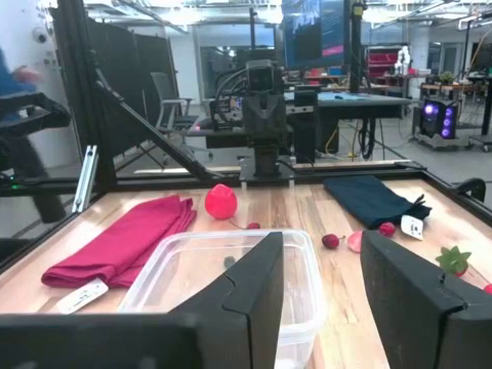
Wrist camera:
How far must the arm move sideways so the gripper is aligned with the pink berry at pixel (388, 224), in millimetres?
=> Right 143 mm.
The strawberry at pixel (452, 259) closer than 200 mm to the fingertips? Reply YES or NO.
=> NO.
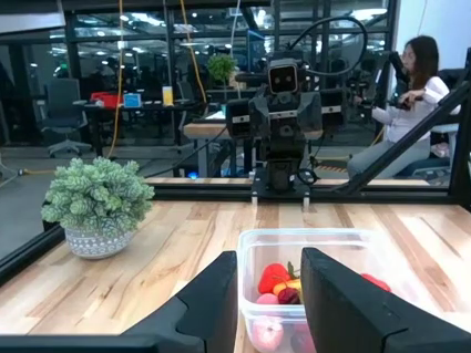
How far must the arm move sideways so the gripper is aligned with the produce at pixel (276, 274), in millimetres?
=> Right 37 mm.
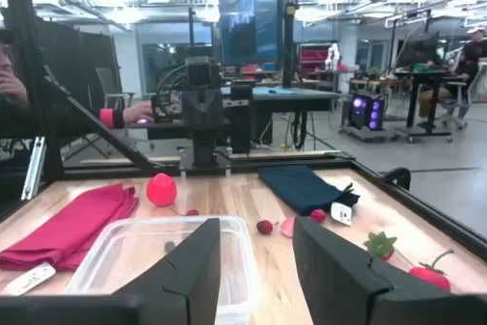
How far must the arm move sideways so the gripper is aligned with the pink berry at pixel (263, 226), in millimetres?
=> Right 45 mm.
